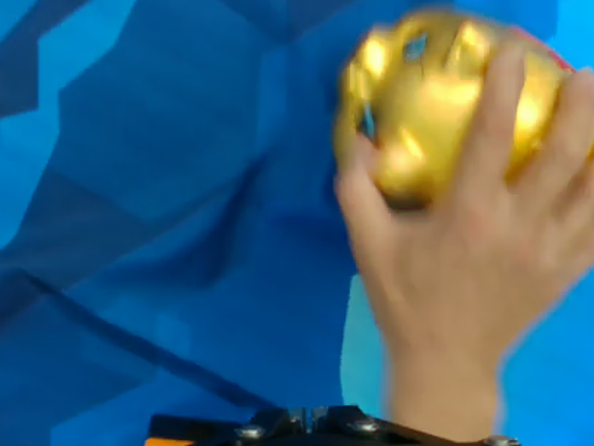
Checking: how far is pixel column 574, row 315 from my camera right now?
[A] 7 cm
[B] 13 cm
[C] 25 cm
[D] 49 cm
D
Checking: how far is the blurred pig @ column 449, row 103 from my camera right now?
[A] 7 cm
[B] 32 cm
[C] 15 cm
B
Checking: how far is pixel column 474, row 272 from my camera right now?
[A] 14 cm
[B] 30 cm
B
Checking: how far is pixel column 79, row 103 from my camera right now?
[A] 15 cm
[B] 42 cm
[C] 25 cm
B
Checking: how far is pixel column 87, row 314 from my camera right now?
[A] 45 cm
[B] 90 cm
A
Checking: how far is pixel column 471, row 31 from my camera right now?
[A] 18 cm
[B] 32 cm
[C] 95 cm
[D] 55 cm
B
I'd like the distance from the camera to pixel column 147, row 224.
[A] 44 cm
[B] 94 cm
A
